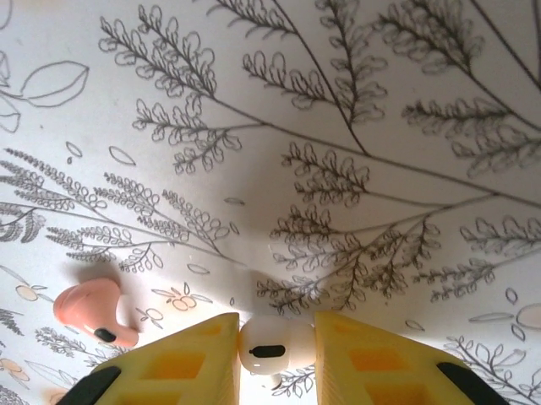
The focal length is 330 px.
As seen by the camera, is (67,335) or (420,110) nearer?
(420,110)

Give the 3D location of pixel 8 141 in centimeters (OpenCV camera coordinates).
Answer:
(-6.9, -1.6, 8.5)

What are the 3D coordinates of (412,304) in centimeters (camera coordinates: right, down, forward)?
(3.6, 2.6, 8.4)

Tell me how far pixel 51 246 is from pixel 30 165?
2.9cm

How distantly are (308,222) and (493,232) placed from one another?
3.9 cm

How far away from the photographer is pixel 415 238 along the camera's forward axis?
7.4 centimetres

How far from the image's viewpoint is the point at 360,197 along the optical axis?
0.235ft

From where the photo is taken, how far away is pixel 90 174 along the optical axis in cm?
8.5

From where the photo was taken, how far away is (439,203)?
0.07m

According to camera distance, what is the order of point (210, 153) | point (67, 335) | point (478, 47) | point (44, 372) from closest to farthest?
point (478, 47) < point (210, 153) < point (67, 335) < point (44, 372)

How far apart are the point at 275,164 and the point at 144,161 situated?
3.2cm

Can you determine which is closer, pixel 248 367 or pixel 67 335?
pixel 248 367

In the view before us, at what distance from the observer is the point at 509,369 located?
0.292 feet

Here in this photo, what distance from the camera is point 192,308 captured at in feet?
0.34

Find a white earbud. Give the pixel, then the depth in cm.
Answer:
[267,348], 8.6 cm

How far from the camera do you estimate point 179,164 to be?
7.7 centimetres

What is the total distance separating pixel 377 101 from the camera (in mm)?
61

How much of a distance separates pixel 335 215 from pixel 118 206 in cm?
5.7
